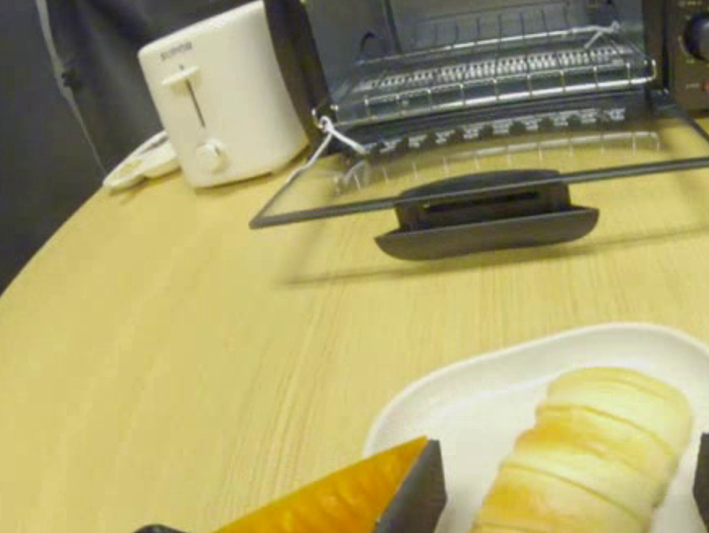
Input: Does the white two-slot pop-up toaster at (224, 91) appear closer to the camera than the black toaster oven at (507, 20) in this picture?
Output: yep
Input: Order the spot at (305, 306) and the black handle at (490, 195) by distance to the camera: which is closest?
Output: The black handle at (490, 195), it seems.
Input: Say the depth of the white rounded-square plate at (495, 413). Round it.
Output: Close to 19 centimetres.
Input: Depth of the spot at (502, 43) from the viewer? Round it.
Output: It's roughly 47 centimetres from the lens.
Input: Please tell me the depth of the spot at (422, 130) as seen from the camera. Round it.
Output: It's 36 centimetres away.
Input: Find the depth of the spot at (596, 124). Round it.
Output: Close to 33 centimetres.
